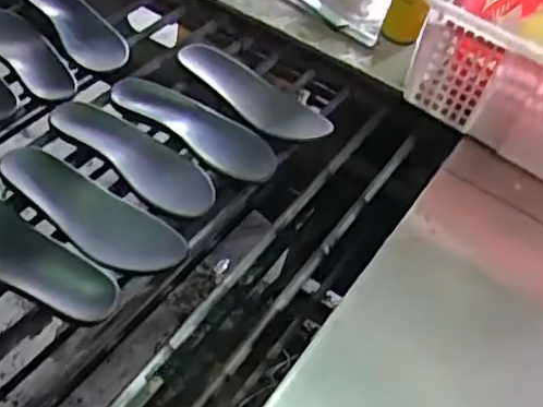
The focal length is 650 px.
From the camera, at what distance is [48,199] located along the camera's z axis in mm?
747

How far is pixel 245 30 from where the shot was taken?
1066 mm

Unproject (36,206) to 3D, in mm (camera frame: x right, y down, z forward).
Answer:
(-280, 4, 745)

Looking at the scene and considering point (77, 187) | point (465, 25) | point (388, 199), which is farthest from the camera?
point (388, 199)

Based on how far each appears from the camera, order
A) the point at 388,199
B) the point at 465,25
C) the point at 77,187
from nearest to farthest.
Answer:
the point at 77,187
the point at 465,25
the point at 388,199

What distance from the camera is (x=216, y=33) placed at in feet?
3.548

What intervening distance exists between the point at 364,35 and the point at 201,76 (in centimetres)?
29.6

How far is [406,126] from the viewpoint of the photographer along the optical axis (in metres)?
1.036

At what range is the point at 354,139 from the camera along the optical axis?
1.007 meters

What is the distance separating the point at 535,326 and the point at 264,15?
1.980 feet

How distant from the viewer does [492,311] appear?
798 mm

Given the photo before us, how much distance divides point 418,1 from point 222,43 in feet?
1.023

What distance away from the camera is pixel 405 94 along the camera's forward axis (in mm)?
1003

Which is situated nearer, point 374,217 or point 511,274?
point 511,274

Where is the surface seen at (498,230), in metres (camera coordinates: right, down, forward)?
(0.281, 0.035, 0.858)

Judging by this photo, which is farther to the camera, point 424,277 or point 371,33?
point 371,33

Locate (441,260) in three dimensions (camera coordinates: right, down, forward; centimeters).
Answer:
(20.1, 6.9, 81.4)

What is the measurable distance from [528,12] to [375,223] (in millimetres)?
408

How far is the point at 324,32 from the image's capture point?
1.052 meters

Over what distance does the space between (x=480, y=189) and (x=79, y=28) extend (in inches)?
24.94

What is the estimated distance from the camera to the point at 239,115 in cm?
91.9

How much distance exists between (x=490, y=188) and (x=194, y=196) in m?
0.393
